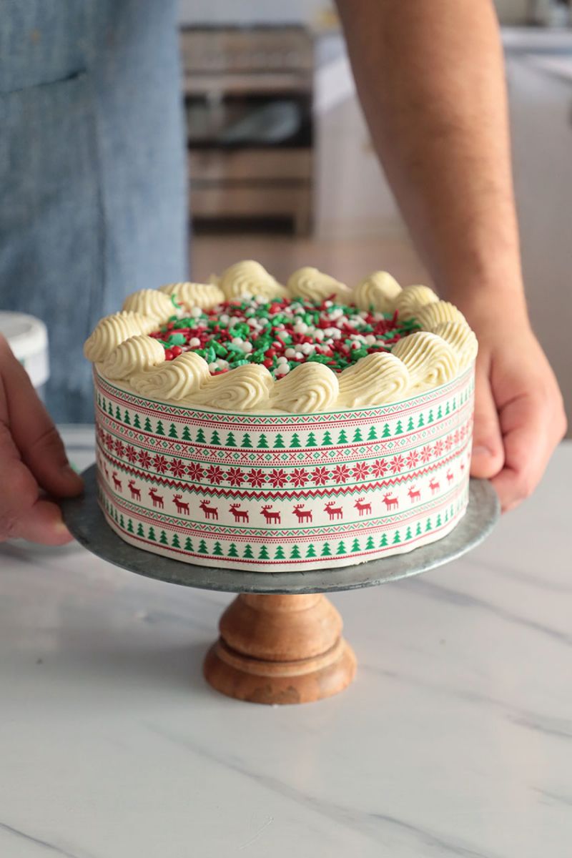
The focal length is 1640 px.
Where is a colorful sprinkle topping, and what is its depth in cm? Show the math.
Pixel: (280, 333)
Opposite edges: (151, 335), (417, 327)
Size in the image = √((417 − 151)² + (335 − 327)²) = 266 px
Real size ≈ 16.1 cm
Depth = focal length × real size ÷ size in the image = 1640 × 16.1 ÷ 266 = 99.3 cm
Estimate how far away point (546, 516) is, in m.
1.193
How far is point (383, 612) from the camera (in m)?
1.075
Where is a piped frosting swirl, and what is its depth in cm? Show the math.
Pixel: (237, 390)
Opposite edges: (192, 400), (273, 380)
Size in the image = √((273 − 192)² + (400 − 380)²) = 83 px
Real size ≈ 4.5 cm
Depth = focal length × real size ÷ size in the image = 1640 × 4.5 ÷ 83 = 88.9 cm
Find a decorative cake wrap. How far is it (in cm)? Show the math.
Pixel: (282, 420)
Opposite edges: (96, 424), (470, 417)
Size in the image = √((470 − 96)² + (424 − 417)²) = 374 px
Real size ≈ 21.1 cm
Depth = focal length × real size ÷ size in the image = 1640 × 21.1 ÷ 374 = 92.5 cm
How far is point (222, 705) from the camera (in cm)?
97.9
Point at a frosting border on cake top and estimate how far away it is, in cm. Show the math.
Pixel: (304, 380)
Opposite edges: (84, 349), (475, 346)
Size in the image = √((475 − 84)² + (349 − 346)²) = 391 px
Real size ≈ 22.4 cm
Depth = focal length × real size ÷ size in the image = 1640 × 22.4 ÷ 391 = 94.0 cm
